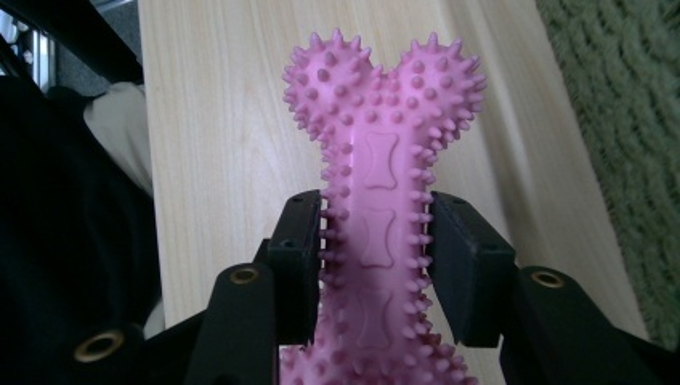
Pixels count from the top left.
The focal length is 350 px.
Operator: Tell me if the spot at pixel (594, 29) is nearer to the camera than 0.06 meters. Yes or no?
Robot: No
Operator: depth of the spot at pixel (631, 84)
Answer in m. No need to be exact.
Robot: Roughly 0.13 meters
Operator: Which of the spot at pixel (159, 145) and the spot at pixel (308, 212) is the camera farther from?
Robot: The spot at pixel (159, 145)
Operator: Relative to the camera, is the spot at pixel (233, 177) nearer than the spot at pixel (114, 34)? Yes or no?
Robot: Yes
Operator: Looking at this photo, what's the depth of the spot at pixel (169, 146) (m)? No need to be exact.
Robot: Roughly 0.21 meters
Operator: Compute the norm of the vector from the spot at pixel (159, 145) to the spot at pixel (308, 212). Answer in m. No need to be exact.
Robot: Roughly 0.17 meters
